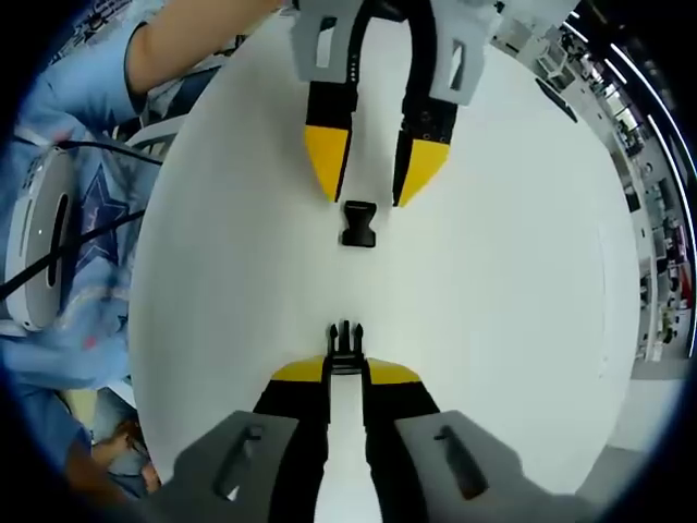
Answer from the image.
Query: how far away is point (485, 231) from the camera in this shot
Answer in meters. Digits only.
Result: 0.147
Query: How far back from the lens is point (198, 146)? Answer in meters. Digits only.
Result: 0.132
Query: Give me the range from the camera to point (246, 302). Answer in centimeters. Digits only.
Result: 11.9
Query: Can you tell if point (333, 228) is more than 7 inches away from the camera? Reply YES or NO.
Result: NO.
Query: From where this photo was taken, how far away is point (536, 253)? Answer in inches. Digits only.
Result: 6.0
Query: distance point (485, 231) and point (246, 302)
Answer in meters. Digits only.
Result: 0.167
